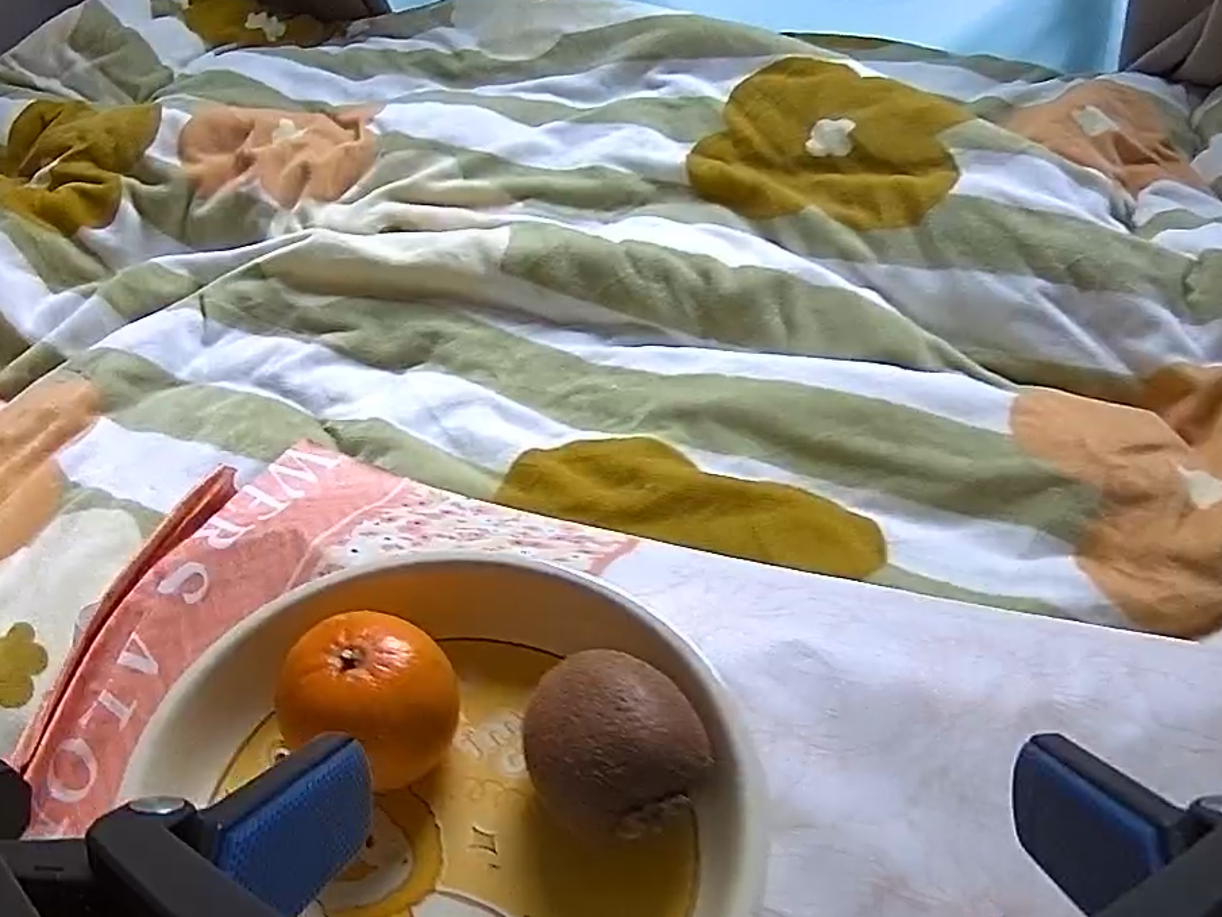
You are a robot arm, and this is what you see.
distance from camera to the bowl at <507, 616> (inches)? Round it. Number only. -> 13
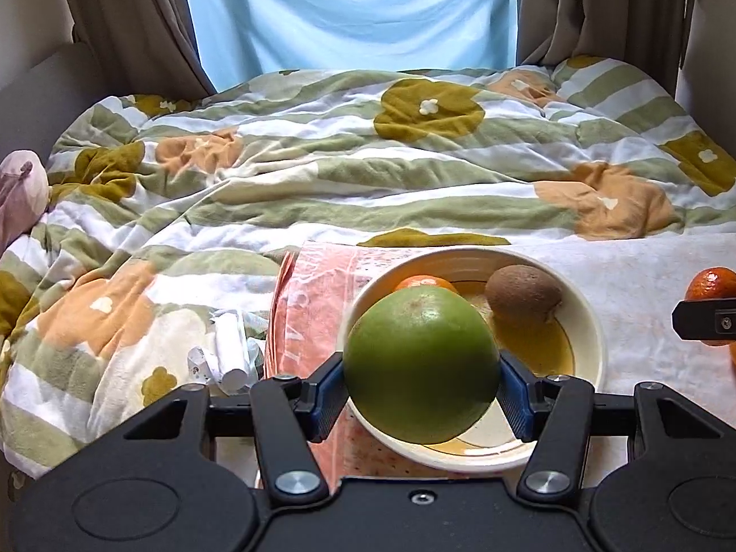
distance from camera to the large green fruit at <421, 356> (inches)? Round it. Number only. -> 4
